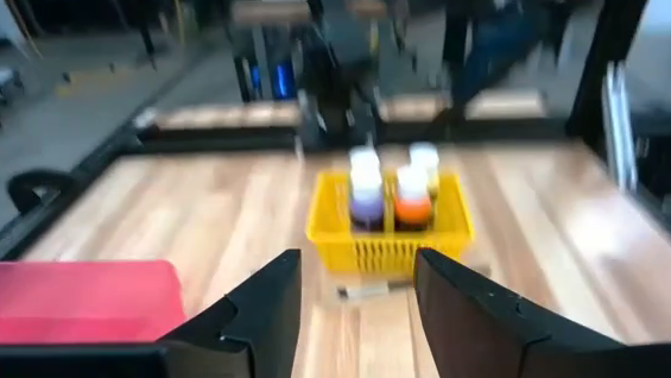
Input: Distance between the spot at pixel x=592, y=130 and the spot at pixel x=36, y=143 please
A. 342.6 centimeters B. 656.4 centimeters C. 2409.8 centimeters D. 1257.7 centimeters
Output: A. 342.6 centimeters
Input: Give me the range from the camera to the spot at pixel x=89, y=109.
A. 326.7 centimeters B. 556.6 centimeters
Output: A. 326.7 centimeters
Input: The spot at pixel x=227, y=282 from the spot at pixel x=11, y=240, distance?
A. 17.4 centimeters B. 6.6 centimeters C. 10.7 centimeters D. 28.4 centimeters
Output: D. 28.4 centimeters
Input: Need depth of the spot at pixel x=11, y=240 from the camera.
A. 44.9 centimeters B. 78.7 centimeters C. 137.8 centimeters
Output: A. 44.9 centimeters
